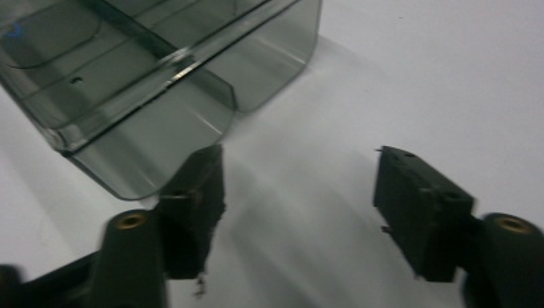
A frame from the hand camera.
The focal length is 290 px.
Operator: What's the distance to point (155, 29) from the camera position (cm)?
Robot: approx. 18.4 centimeters
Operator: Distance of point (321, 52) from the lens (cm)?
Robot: approx. 17.0 centimeters
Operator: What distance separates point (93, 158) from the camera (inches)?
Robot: approx. 3.4 inches
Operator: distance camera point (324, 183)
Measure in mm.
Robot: approx. 123 millimeters
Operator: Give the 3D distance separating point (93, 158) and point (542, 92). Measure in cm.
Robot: approx. 20.6 centimeters
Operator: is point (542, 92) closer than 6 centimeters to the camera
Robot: no
